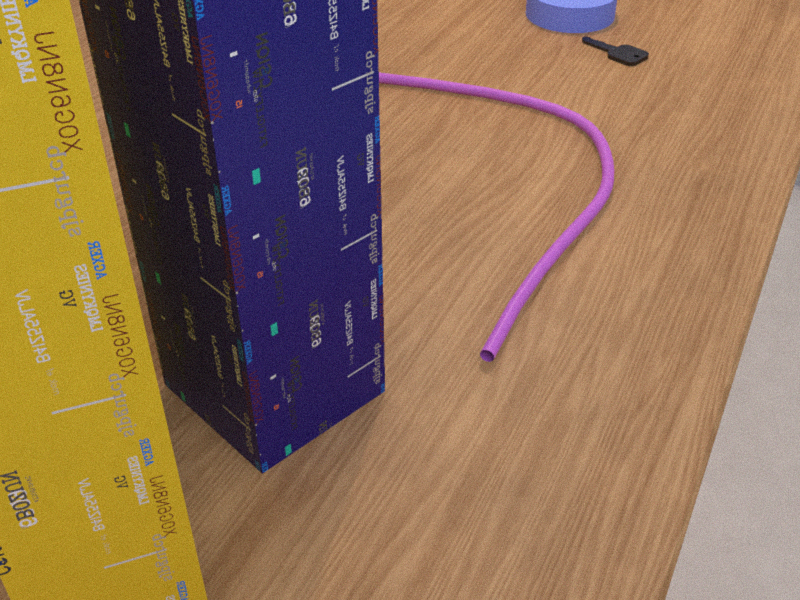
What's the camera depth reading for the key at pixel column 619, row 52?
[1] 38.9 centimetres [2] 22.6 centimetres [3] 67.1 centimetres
[3]
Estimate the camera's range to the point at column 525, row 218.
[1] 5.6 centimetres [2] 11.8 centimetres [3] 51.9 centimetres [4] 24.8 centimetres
[3]
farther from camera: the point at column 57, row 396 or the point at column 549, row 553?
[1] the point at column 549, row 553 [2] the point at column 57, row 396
[1]
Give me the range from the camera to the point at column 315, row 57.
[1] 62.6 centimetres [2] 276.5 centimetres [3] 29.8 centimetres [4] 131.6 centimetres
[3]
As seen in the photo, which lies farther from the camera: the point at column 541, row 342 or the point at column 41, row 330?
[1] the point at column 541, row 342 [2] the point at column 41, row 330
[1]
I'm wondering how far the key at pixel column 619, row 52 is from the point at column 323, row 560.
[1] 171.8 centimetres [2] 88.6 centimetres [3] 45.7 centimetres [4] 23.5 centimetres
[3]
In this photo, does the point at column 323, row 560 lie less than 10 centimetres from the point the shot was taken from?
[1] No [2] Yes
[1]
